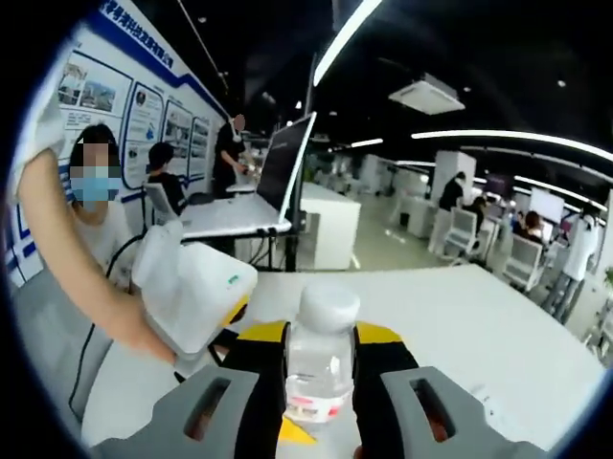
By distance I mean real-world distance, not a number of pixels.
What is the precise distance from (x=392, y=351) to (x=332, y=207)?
1857mm

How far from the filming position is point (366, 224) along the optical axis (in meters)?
4.117

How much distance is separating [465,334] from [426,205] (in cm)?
380.5

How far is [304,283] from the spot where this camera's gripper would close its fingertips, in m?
0.375

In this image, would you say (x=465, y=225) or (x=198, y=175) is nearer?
(x=465, y=225)

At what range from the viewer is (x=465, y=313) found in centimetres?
40.0

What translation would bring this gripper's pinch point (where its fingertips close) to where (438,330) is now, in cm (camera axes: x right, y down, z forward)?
(25.1, 15.6, 22.0)

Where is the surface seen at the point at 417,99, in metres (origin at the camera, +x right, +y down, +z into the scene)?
(1.589, -2.136, 2.429)

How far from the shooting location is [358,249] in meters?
2.978

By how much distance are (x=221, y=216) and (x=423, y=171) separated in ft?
16.284

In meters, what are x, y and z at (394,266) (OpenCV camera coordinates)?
(1.001, 0.430, 2.497)

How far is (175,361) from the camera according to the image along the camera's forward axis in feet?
0.308

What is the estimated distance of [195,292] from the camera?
0.093 metres

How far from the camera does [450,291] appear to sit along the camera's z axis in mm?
508

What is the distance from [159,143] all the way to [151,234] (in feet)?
5.826

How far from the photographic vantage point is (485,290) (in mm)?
514

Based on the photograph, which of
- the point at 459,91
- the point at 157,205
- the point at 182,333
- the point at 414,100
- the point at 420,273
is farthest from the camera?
the point at 414,100

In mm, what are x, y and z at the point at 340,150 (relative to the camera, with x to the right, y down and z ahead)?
(554, -1996, 4574)

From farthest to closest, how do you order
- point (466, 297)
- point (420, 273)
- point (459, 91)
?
point (459, 91) → point (420, 273) → point (466, 297)

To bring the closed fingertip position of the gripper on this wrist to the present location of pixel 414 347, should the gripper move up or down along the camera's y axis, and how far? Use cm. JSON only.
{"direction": "down", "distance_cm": 15.8}

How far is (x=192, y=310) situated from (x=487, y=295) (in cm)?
75.9

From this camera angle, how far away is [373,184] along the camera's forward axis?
15.056 feet

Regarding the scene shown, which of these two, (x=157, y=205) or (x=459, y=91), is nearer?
(x=157, y=205)

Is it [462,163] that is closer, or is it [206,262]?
[206,262]

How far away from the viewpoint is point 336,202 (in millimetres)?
1897

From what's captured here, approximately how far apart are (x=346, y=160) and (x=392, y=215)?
1.711 metres

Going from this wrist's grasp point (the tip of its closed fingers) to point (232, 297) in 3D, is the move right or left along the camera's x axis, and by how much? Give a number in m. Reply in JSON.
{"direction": "left", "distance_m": 0.060}
